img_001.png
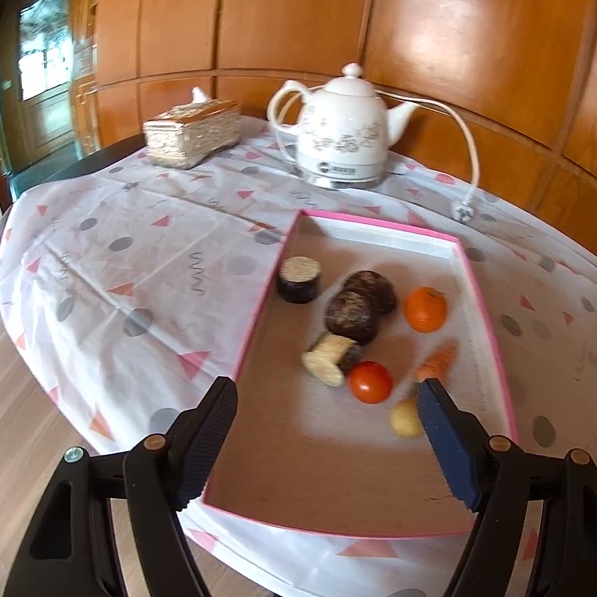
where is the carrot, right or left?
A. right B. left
A
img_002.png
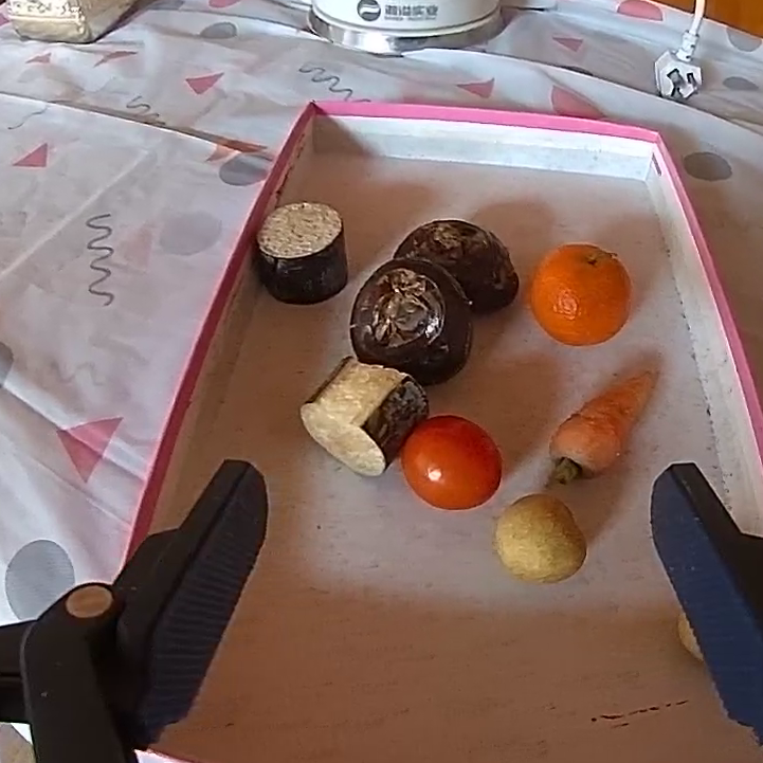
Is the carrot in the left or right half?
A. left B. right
B
